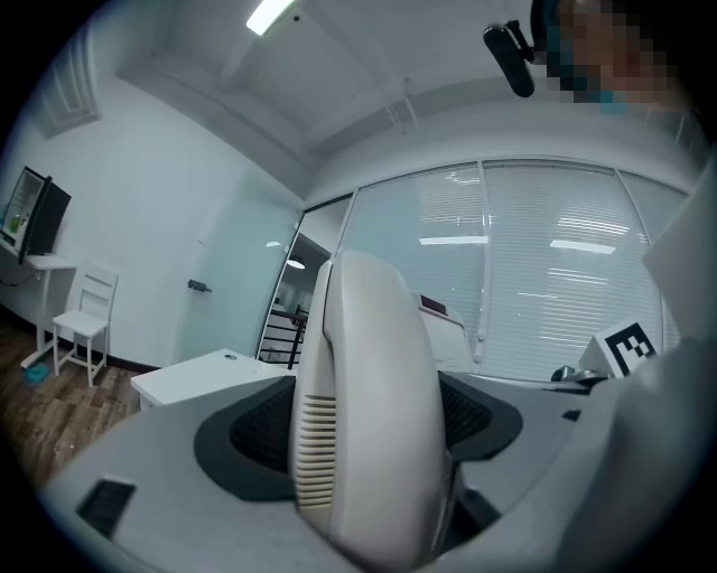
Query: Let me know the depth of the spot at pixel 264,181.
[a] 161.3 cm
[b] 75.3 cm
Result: a
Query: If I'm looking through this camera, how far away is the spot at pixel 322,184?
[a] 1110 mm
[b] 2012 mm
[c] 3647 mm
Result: b
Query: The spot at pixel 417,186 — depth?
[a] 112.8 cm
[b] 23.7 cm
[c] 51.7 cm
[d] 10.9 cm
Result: a
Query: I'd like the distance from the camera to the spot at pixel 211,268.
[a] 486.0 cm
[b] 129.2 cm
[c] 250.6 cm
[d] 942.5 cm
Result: b
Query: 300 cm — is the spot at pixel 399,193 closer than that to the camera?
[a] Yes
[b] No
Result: a
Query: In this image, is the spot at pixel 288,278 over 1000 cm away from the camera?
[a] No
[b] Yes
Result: a
